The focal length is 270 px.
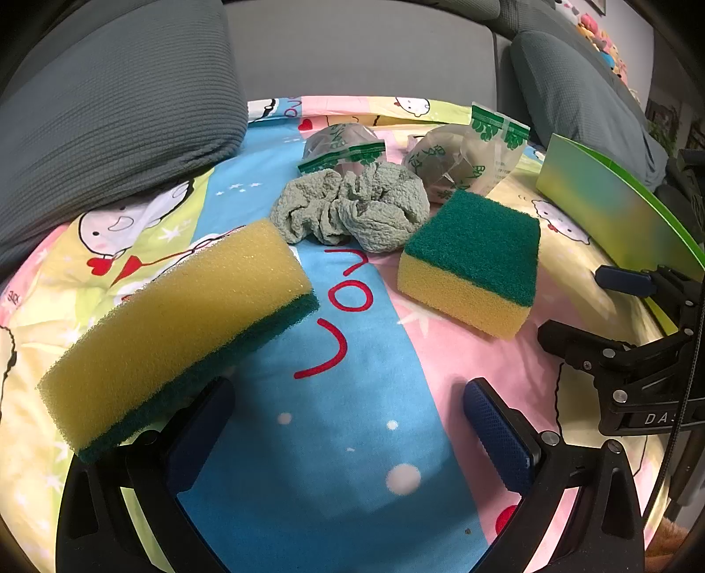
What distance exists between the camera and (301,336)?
0.406ft

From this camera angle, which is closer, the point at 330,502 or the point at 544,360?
the point at 330,502

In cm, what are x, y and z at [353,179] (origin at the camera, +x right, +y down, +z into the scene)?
(0.3, -8.1, 16.9)

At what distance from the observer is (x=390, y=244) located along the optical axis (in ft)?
0.48

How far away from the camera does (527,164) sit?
1.001ft

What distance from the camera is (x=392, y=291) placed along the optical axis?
5.58 inches

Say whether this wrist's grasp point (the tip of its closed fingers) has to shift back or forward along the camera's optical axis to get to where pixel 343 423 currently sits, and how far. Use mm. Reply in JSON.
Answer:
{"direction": "back", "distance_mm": 32}

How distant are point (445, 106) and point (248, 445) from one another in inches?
24.39

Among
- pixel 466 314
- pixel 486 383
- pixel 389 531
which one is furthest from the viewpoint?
pixel 466 314

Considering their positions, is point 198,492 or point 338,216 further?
point 338,216

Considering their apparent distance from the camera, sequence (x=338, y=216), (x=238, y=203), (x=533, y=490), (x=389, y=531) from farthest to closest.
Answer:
1. (x=238, y=203)
2. (x=338, y=216)
3. (x=389, y=531)
4. (x=533, y=490)

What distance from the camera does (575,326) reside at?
0.404ft

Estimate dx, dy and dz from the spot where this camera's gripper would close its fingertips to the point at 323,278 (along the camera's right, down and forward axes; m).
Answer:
(-0.014, -0.047, 0.016)

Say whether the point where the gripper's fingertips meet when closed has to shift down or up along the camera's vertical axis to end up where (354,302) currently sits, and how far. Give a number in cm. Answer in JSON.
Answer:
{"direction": "up", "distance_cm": 3.5}

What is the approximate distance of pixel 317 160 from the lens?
0.580 feet

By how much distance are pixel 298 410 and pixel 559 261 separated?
204mm

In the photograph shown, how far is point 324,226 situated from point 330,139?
94 millimetres

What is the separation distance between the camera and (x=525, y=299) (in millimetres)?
95

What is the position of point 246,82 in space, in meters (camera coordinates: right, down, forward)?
(-0.186, -0.394, 0.342)

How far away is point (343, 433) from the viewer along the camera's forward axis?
96 mm

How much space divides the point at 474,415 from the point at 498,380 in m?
0.03

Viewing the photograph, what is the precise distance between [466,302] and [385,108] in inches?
18.38

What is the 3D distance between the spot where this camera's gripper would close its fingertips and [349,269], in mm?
56

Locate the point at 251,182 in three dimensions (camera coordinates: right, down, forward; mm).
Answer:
(-99, -120, 243)

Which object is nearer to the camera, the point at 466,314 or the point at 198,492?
the point at 198,492

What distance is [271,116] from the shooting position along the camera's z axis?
37.8 cm

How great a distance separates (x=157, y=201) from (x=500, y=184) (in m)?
0.39
